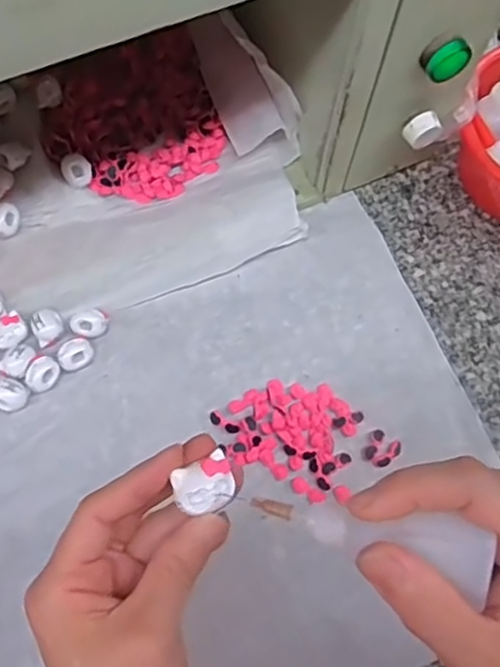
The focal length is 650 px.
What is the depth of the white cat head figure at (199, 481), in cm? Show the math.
Opposite edges: (174, 502), (232, 472)
Actual size ≈ 2.7 cm
Size in the image = √((232 - 174)² + (502 - 472)²) = 65 px
Depth = focal length × actual size / size in the image = 650 × 2.7 / 65 = 27.0 cm
